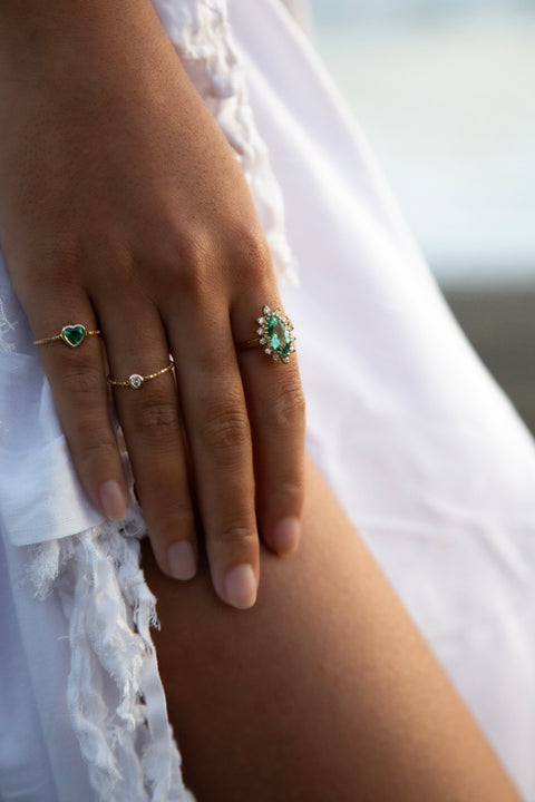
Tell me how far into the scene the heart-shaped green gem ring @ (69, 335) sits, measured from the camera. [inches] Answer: 11.3 in
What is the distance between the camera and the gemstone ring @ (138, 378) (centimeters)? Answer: 28.8 cm
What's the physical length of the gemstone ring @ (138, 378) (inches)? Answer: 0.7 in
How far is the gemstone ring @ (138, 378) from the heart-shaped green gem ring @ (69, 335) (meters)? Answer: 0.020 m
